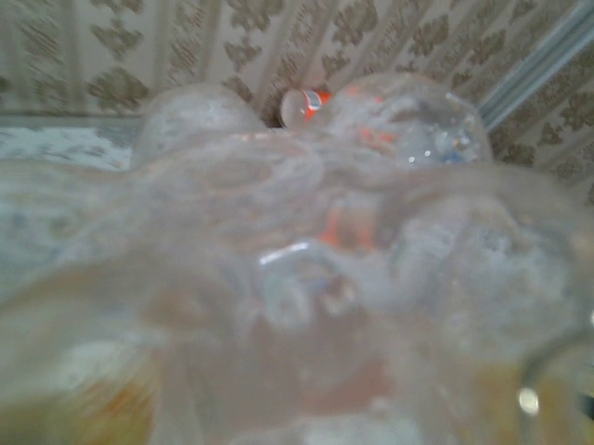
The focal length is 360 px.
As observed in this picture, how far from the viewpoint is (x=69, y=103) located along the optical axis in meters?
0.432

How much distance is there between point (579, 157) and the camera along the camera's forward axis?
0.643m

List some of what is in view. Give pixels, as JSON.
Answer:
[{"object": "held bottle", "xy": [307, 278]}]

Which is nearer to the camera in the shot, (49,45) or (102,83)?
(49,45)

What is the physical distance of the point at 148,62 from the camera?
42.1 cm

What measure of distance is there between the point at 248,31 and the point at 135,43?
129 mm

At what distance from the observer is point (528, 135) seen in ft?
2.347

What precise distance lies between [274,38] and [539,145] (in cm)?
56.5

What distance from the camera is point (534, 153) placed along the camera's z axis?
710 millimetres

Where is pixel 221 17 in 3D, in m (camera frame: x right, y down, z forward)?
(-0.088, -0.231, 0.402)

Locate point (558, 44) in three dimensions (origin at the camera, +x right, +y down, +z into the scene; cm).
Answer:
(45.5, -31.6, 63.1)

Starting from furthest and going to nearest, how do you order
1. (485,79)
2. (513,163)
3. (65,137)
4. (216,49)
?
(513,163)
(485,79)
(216,49)
(65,137)

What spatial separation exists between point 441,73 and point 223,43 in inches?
15.37

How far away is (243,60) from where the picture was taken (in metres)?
0.464

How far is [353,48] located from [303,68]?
0.075 metres

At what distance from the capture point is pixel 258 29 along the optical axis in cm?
43.2

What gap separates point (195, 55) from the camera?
433 millimetres

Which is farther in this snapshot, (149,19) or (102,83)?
(102,83)
